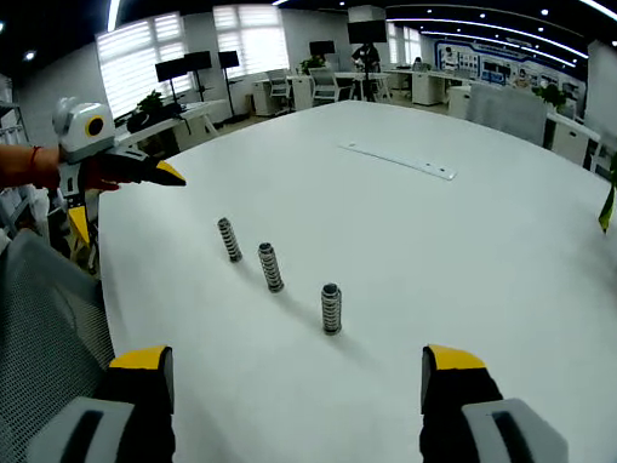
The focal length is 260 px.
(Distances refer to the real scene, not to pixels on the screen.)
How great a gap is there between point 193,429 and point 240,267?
19.9 centimetres

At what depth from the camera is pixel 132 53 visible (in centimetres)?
273.8

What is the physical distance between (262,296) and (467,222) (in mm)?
304

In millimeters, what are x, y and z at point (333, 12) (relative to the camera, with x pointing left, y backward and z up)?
(-728, -4745, 5594)

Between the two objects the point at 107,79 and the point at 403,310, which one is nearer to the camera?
the point at 403,310

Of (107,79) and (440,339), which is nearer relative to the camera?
(440,339)

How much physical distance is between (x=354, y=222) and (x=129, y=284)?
0.34m

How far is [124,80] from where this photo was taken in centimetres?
286.8

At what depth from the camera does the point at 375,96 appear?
3935 mm

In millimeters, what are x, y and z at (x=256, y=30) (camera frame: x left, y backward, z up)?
(1014, -3969, 4111)

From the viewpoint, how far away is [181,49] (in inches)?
128.65

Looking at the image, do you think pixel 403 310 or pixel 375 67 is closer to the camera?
pixel 403 310

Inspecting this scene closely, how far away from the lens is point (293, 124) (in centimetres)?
85.9

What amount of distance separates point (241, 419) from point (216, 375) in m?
0.05

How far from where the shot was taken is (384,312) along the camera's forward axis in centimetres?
23.4

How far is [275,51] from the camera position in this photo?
445.1 cm

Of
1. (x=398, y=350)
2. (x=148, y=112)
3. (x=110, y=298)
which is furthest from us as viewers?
(x=148, y=112)

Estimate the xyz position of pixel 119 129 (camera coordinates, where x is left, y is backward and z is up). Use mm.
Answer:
(2018, -2032, 1109)

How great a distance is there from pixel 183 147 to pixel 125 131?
0.75 meters

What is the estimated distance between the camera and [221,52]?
3.66 meters

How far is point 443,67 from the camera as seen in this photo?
550.4 cm

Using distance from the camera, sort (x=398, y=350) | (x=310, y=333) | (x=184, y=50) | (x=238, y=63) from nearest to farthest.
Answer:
(x=398, y=350), (x=310, y=333), (x=184, y=50), (x=238, y=63)

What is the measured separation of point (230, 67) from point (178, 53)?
1.05m
